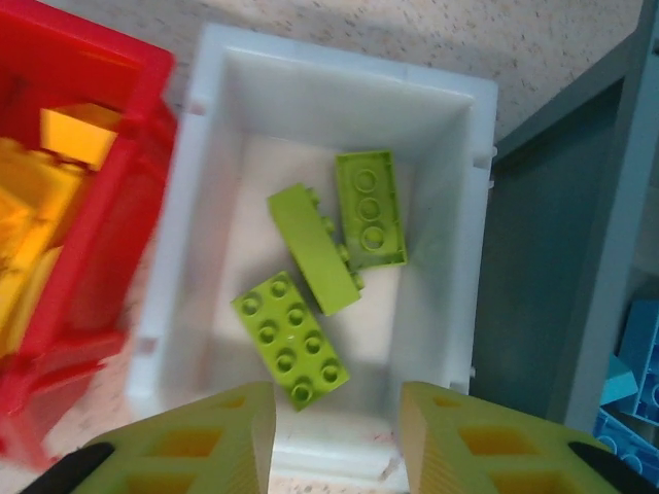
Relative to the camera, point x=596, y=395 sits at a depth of 11.2 cm.
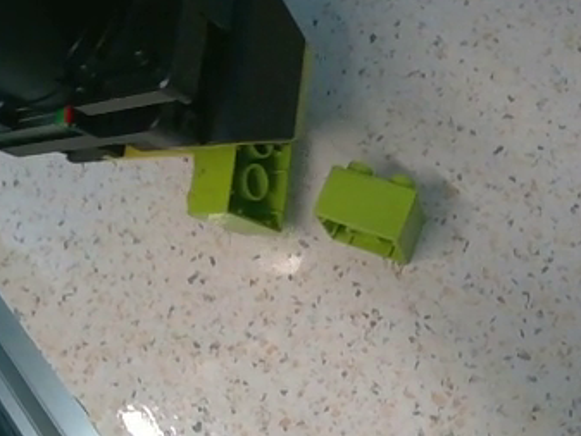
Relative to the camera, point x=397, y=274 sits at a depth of 25.0 cm.
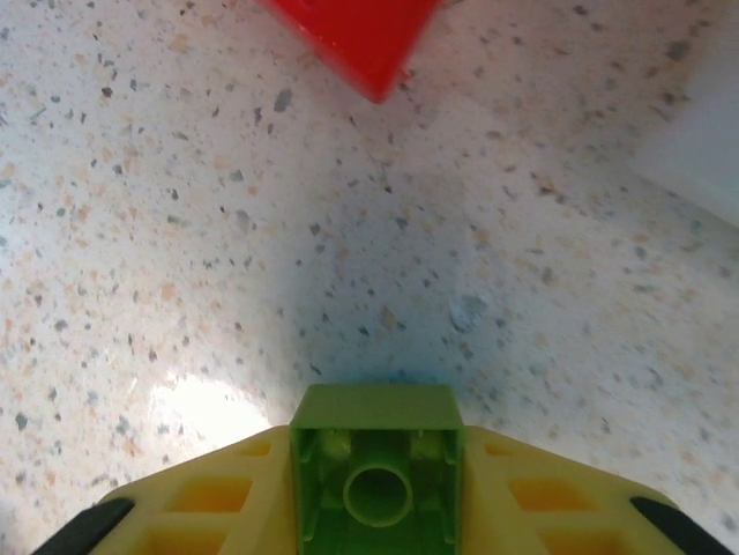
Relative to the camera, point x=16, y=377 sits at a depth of 11.4 cm.
